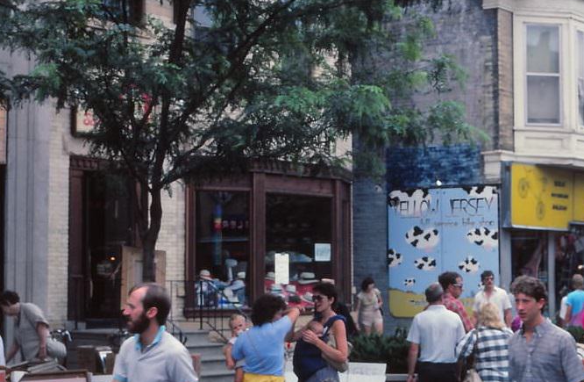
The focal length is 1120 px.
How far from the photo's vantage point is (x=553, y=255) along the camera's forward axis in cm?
2684

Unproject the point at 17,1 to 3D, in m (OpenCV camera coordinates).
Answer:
(-3.09, -2.13, 12.71)

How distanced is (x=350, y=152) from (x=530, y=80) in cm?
1337

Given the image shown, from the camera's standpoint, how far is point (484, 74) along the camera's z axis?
25.7 meters

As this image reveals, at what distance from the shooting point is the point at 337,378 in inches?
424

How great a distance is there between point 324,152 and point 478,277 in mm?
13455

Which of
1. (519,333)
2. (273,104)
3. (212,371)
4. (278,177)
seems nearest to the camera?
(519,333)

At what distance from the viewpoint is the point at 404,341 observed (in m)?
14.0

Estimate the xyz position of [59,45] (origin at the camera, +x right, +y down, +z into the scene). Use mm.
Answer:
(-2324, -1454, 11273)

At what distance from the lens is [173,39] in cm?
1263

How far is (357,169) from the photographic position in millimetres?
15527

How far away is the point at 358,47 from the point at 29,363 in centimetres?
506

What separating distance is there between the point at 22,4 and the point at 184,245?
7581mm

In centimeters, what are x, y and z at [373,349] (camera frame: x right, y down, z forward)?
(100, 193, 1367)

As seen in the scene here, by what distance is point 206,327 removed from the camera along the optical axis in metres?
19.9

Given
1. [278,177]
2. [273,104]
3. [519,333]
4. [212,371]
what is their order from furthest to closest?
[278,177] → [212,371] → [273,104] → [519,333]

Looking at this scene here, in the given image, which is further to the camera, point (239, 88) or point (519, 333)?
point (239, 88)

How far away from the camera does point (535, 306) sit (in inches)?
299

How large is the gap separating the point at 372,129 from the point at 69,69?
10.4 feet

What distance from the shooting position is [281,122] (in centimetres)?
1175

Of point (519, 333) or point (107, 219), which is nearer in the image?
point (519, 333)

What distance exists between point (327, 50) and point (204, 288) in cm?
863

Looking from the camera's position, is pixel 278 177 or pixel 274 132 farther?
pixel 278 177
